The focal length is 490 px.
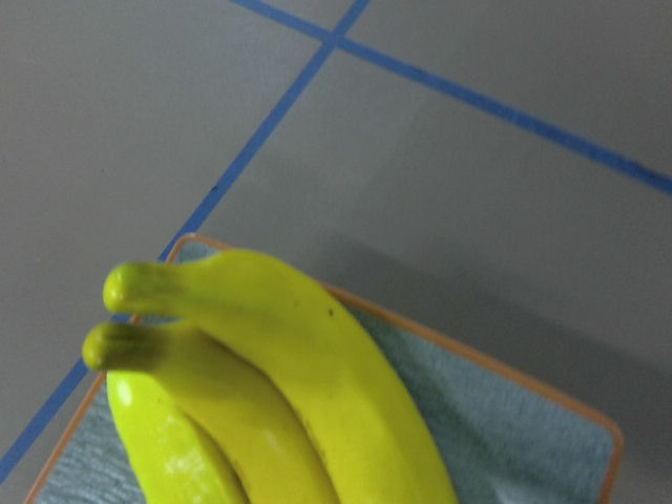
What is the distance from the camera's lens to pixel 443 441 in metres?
0.20

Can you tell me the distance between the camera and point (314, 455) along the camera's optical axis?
0.18 m

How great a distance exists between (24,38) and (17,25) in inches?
0.72

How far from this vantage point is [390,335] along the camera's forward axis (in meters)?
0.21

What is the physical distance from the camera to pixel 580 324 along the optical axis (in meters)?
0.26

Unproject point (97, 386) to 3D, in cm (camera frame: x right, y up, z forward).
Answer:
(-11.1, -6.2, 22.6)

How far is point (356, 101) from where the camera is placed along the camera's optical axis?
12.88 inches

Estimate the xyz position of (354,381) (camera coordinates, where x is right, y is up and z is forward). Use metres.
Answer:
(0.007, -0.047, 0.180)

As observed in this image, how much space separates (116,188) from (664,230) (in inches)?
13.37

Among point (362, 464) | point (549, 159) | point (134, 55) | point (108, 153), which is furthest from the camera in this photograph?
point (134, 55)

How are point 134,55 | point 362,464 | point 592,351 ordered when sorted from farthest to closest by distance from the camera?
point 134,55 > point 592,351 > point 362,464

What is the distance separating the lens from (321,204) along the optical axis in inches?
12.04

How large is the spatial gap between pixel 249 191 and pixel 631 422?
0.819 ft

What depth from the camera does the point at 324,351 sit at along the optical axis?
0.18 m

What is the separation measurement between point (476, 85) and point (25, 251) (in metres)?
0.32

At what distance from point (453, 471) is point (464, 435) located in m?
0.01

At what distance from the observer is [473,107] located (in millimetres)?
313

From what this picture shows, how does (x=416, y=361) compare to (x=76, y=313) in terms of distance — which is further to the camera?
(x=76, y=313)

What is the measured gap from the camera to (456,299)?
27.4 centimetres

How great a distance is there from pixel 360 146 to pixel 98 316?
0.645 feet

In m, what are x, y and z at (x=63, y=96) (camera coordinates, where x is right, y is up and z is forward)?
(-0.205, 0.119, 0.366)

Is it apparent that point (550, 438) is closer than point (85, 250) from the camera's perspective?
Yes

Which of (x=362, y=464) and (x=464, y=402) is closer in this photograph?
(x=362, y=464)
